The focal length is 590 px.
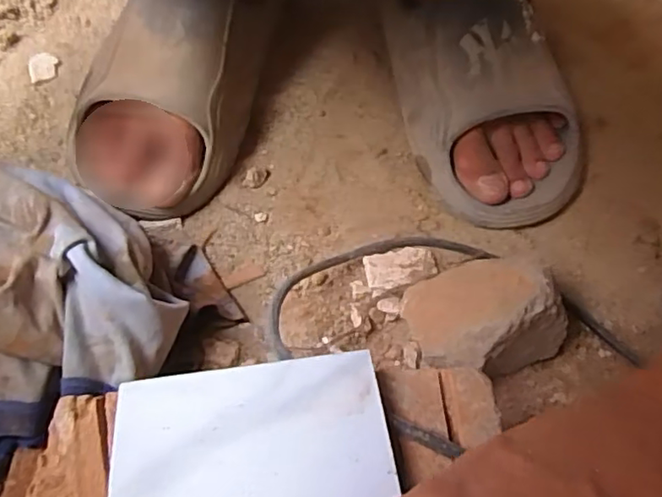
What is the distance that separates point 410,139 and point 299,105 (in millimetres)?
95

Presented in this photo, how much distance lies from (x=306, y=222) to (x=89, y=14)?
281mm

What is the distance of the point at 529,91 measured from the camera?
0.41m

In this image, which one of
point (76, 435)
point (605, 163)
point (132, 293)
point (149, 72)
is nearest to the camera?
point (76, 435)

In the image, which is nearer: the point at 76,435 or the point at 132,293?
the point at 76,435

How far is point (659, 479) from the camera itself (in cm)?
15.8

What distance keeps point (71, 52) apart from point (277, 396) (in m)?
0.39

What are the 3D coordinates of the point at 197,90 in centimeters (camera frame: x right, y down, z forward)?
(-9.2, -10.8, 40.3)

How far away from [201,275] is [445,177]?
184 millimetres

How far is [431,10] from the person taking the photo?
1.388ft

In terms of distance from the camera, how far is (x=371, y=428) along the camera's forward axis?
0.23 m

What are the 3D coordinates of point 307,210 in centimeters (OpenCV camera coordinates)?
(-1.7, -2.8, 43.1)

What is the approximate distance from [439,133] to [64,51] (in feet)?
1.05

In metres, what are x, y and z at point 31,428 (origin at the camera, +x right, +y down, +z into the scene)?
(-0.150, 0.090, 0.293)

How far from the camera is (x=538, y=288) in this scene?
0.31m

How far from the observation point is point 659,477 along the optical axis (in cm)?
15.9

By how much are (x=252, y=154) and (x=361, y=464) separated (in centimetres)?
28.4

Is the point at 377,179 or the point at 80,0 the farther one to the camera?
the point at 80,0

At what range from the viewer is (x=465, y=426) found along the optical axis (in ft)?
0.82

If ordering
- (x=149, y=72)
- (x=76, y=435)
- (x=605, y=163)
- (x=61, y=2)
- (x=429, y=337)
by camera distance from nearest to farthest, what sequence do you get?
(x=76, y=435)
(x=429, y=337)
(x=149, y=72)
(x=605, y=163)
(x=61, y=2)

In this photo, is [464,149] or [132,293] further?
[464,149]

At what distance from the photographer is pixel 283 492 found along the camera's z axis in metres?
0.22

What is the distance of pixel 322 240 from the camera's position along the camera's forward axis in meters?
0.42
